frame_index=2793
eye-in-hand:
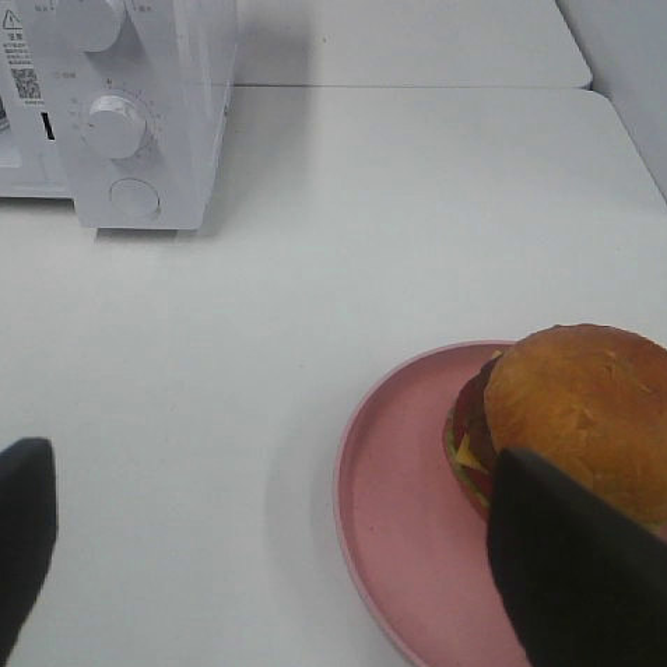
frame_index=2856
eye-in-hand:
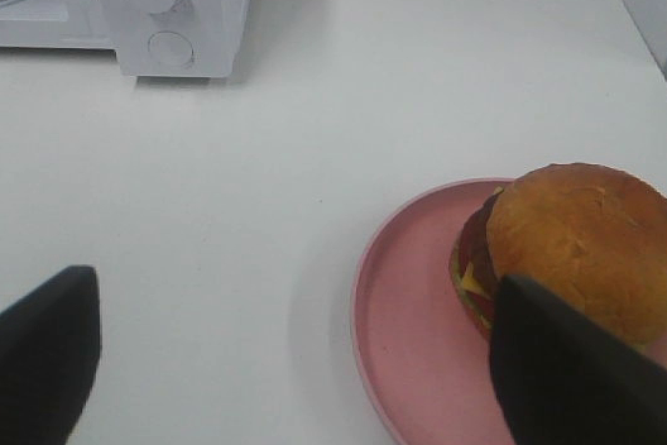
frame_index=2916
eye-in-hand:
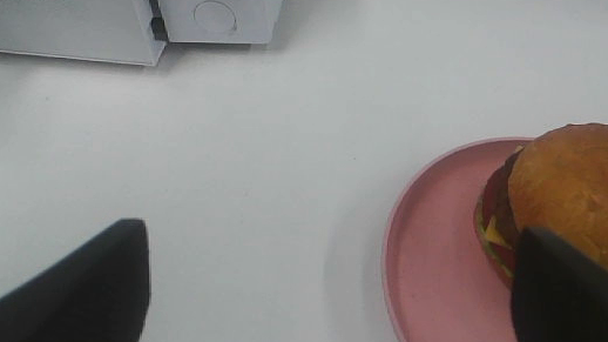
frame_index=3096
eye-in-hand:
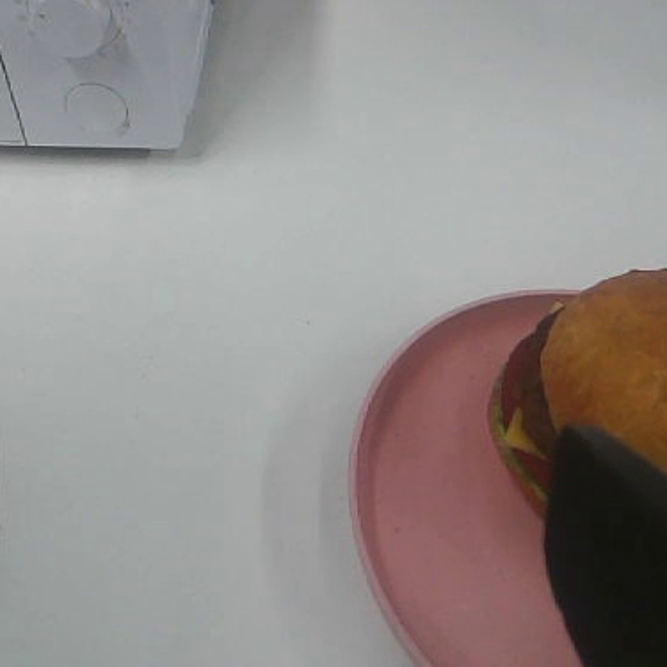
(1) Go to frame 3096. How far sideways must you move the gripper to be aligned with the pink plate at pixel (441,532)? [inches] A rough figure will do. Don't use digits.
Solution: Three inches right
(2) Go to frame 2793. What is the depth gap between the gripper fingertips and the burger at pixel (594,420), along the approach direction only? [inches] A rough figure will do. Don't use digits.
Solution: Six inches
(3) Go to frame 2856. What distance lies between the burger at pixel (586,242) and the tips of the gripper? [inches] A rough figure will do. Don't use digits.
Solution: Nine inches
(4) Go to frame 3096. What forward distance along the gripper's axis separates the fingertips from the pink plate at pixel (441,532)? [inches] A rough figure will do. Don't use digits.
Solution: Seven inches
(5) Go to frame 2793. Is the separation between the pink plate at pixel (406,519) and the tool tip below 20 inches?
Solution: Yes
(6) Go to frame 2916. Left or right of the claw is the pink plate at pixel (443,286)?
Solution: Right
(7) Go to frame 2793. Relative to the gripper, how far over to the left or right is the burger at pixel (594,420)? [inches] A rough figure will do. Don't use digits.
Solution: Five inches right
